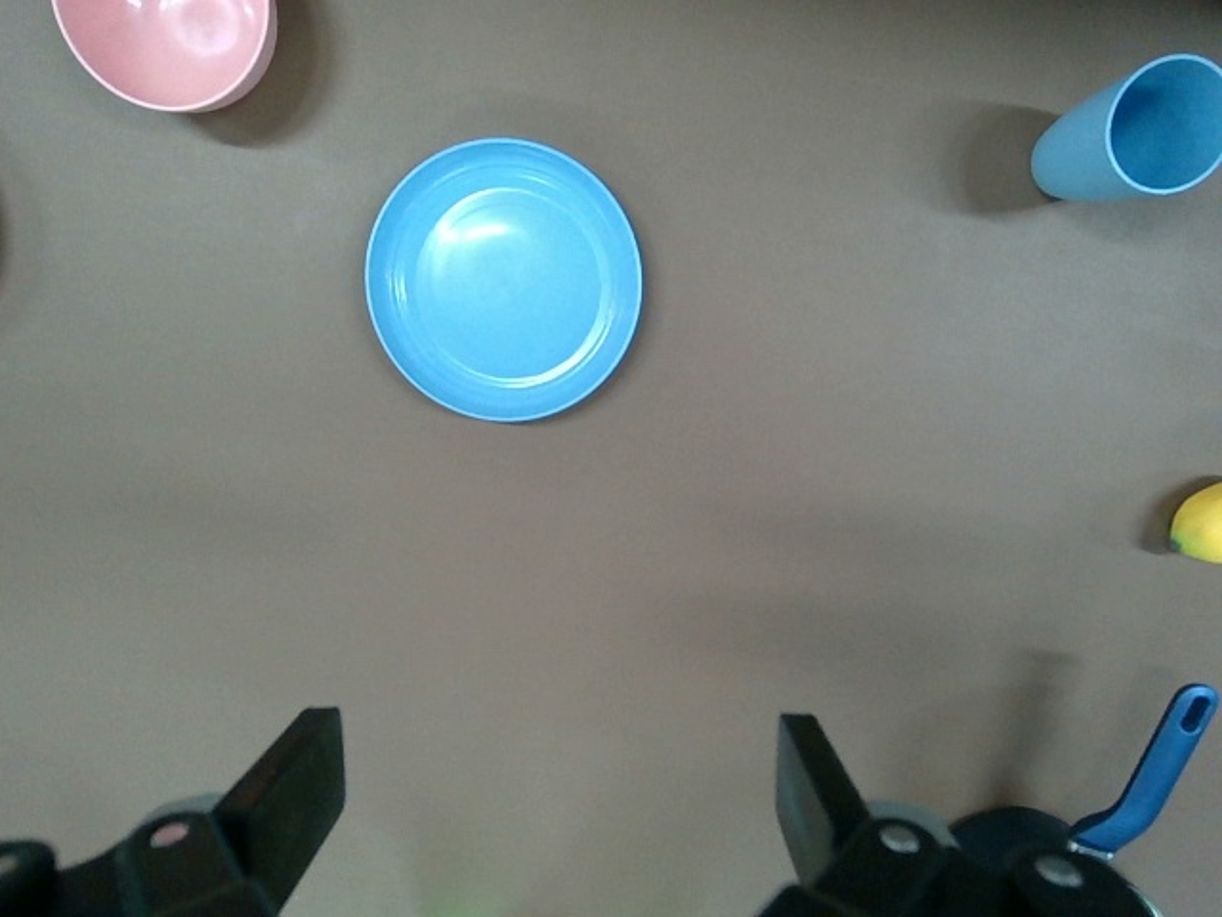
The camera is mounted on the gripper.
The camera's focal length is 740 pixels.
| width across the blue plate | 20cm |
